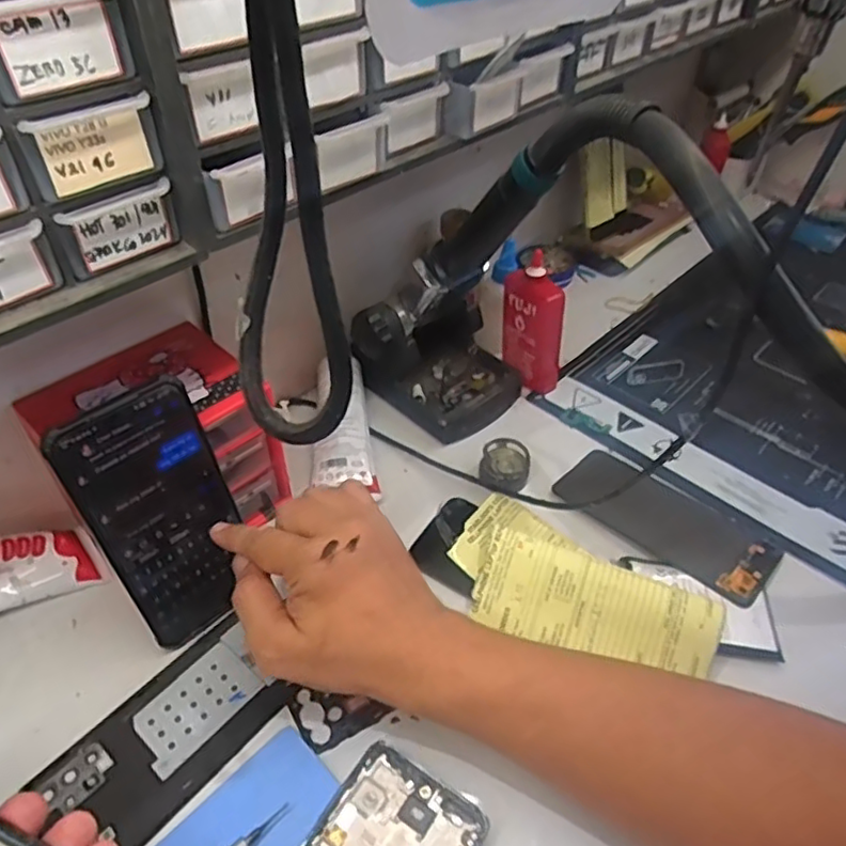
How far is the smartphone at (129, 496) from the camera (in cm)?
38.6
